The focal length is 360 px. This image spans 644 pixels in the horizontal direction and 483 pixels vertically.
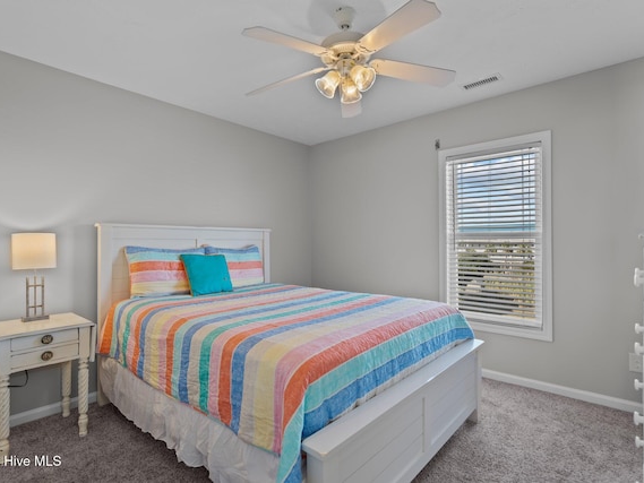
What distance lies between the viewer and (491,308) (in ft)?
10.8

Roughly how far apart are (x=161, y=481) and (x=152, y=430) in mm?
373

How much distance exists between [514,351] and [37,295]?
3.81 meters

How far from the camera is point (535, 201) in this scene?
3.05 m

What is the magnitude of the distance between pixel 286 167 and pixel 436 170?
184cm

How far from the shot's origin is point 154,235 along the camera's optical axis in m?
3.09

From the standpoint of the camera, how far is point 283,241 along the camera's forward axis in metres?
4.44

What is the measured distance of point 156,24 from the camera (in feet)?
7.03

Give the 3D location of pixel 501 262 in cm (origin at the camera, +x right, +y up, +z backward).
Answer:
(161, -19, -322)

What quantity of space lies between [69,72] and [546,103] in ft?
12.4

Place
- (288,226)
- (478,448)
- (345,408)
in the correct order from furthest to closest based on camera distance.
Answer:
(288,226) → (478,448) → (345,408)

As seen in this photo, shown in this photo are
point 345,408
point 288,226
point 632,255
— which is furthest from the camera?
point 288,226

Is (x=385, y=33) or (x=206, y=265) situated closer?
(x=385, y=33)

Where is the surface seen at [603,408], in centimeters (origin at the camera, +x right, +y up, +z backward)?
(208, -123, -265)

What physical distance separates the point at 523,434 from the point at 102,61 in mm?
3833

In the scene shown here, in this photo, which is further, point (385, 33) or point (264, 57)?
point (264, 57)

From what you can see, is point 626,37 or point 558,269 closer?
point 626,37

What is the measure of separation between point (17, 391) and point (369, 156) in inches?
147

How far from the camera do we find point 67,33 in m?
2.22

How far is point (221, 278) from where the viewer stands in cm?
304

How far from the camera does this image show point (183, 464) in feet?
6.50

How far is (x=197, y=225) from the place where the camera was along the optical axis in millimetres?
3541

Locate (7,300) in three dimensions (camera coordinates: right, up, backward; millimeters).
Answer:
(-2161, -404, -2448)
